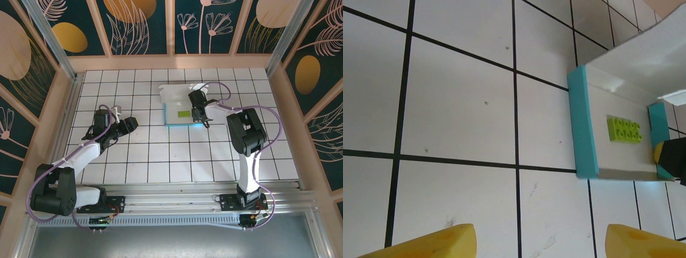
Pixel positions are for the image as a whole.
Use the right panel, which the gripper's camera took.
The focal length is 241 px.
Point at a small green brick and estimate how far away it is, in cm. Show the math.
Location: (625, 130)
Endpoints: (622, 142), (625, 119)
Apparent span = √((625 − 622)² + (142 − 119)²) = 23 px
Physical span ≈ 3.4 cm
Distance = focal length × physical span / apparent span = 241 × 3.4 / 23 = 35.6 cm
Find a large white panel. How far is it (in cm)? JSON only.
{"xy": [658, 55], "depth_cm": 27.6}
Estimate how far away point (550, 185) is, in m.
0.245
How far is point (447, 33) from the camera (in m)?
0.210
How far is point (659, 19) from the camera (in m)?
0.576
